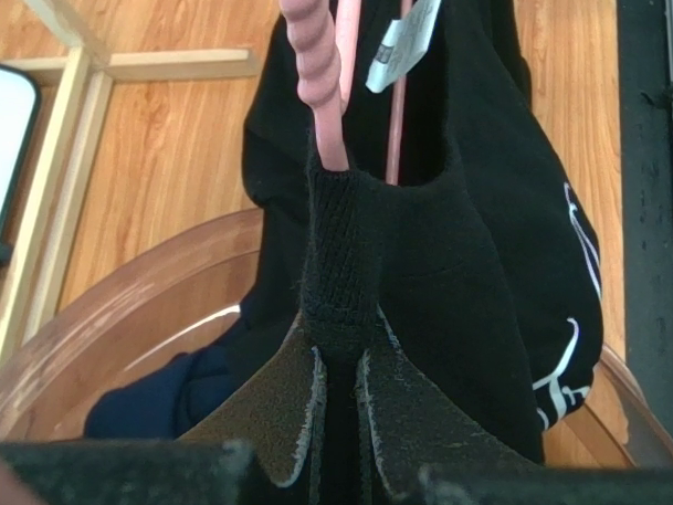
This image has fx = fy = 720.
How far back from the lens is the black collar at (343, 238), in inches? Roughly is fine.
5in
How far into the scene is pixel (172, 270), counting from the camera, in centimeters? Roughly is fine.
43cm
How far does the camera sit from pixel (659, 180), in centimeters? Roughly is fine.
49cm
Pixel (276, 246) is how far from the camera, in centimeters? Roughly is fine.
39cm
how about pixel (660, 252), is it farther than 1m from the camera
Nope
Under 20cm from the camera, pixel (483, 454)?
Yep
